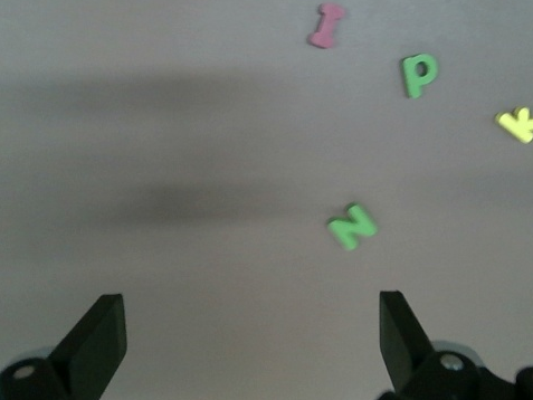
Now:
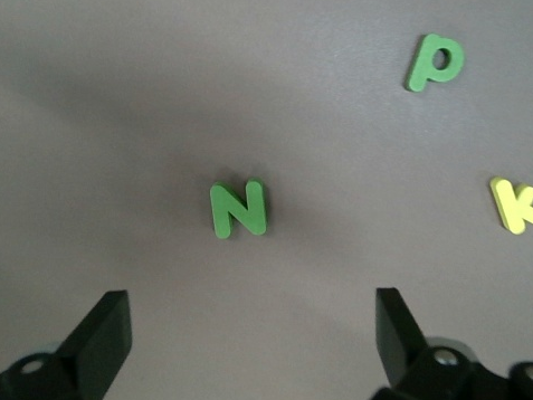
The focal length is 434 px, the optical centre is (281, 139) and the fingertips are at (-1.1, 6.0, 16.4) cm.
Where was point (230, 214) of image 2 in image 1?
[351, 232]
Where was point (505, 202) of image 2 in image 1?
[512, 126]
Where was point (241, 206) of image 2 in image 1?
[353, 223]
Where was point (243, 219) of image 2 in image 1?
[359, 230]
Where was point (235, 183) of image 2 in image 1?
[339, 213]
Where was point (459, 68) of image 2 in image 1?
[436, 67]
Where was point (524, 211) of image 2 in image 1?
[527, 125]
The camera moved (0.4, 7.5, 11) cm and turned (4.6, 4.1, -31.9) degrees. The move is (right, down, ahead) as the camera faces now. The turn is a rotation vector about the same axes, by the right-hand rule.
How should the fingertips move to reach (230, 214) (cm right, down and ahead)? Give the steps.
Match in image 1: (351, 232)
Lens distortion: small
With the camera's turn undone = (351, 232) rotated by (-4.6, -4.1, 31.9) degrees = (252, 282)
Shift in y = 282 - 214 = 68 px
Pixels from centre = 282 - 139 = 143 px
Depth = (focal length · move down - pixels from centre · move ahead) / shift = (434 · 7.5 - 143 · 11) / 68 = (3255 - 1573) / 68 = 1682 / 68 = 24.7 cm
Right of the camera = (x - centre x) · depth / focal length = (230 - 281) · 24.7 / 434 = -2.9 cm
Down from the camera = (y - centre y) · depth / focal length = (214 - 139) · 24.7 / 434 = 4.3 cm
From the fingertips = (right, down, depth) - fingertips = (-2.9, 4.3, 24.7) - (-1.1, 6.0, 16.4) = (-1.8, -1.7, 8.3) cm
If I closed now, would that point be between the fingertips? no
